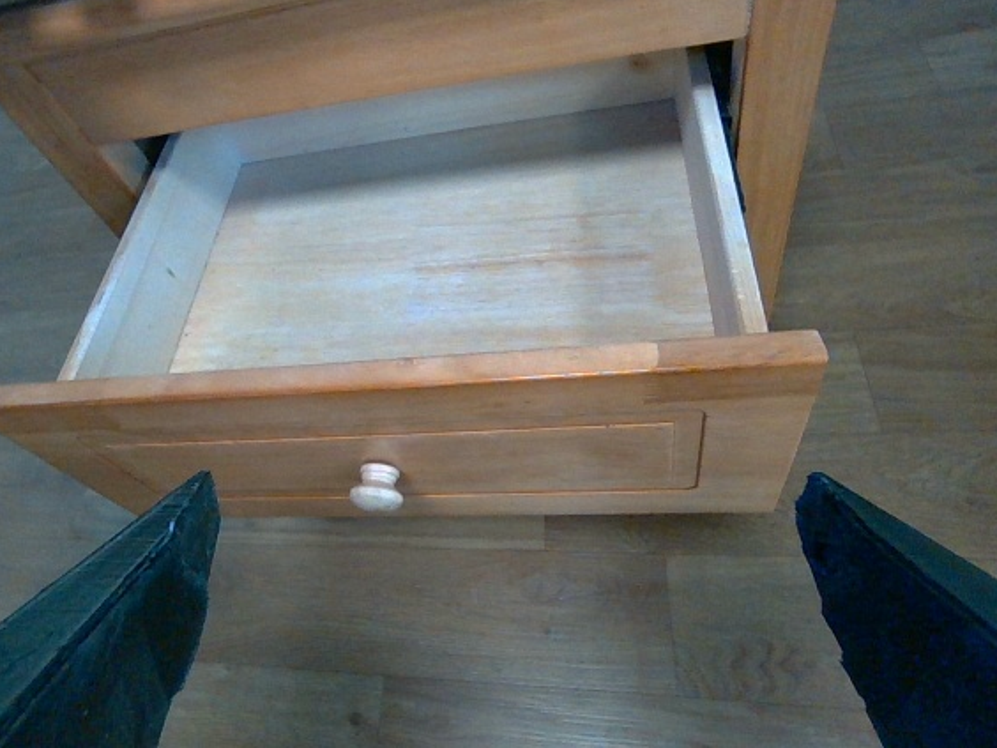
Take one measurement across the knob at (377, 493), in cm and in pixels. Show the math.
True size ≈ 2.2 cm
Edge pixels: (377, 464), (377, 511)
Size in pixels = 511 − 464 = 47 px
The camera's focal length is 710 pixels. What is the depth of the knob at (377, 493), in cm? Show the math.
Distance = focal length × true size / size in pixels = 710 × 2.2 / 47 = 33.2 cm
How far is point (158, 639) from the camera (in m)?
0.081
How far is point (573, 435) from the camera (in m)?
0.295
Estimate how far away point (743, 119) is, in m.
0.371
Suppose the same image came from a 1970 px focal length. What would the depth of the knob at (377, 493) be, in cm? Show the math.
Distance = focal length × true size / size in pixels = 1970 × 2.2 / 47 = 92.2 cm
